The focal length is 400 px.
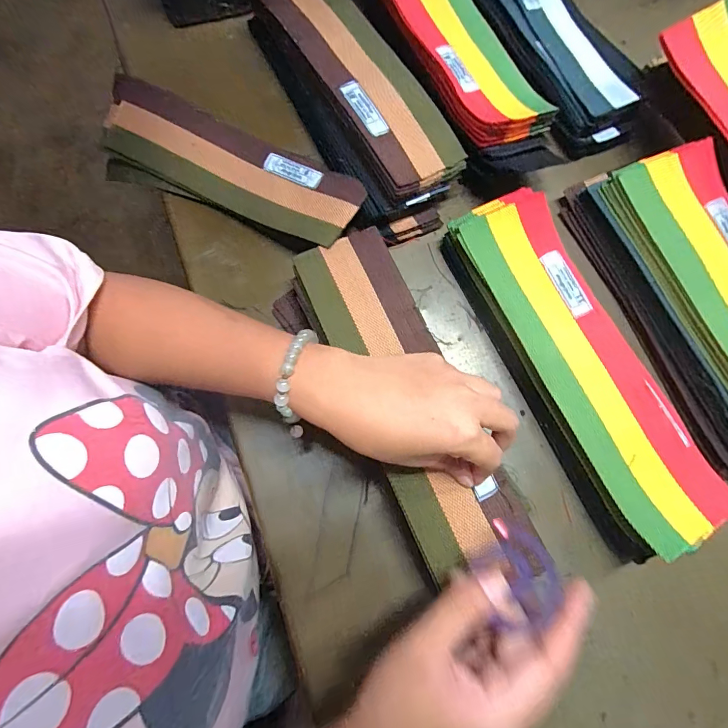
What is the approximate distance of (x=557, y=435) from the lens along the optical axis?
33.7 centimetres

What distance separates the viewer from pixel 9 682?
17.3 centimetres

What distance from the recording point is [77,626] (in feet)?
0.655

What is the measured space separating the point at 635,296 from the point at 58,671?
477 mm

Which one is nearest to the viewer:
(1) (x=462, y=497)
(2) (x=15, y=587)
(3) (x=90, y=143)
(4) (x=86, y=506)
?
(2) (x=15, y=587)

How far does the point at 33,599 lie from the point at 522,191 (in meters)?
0.405

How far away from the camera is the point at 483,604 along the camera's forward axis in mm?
227

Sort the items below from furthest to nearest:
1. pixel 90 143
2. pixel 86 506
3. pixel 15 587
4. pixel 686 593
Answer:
pixel 90 143, pixel 686 593, pixel 86 506, pixel 15 587

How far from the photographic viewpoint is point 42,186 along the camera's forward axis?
17.01 inches

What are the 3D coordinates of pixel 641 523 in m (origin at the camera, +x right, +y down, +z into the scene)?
(0.202, 0.114, 0.286)

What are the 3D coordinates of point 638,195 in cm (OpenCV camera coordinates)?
(24.9, -15.3, 33.1)

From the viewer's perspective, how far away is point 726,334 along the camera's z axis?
32.1cm

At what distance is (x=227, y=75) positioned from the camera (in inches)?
18.70

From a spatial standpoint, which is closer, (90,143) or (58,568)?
(58,568)

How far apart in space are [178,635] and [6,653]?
0.270 feet

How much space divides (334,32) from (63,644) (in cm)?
47.6

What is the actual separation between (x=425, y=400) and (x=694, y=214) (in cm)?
30.9

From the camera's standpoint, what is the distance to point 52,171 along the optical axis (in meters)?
0.428

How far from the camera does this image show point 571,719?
1.023ft

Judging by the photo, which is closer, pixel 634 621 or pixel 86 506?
pixel 86 506

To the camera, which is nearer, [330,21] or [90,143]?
[330,21]

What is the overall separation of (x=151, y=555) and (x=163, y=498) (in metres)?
0.033

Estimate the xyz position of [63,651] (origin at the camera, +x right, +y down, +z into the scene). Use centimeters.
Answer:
(-12.7, 12.2, 19.2)
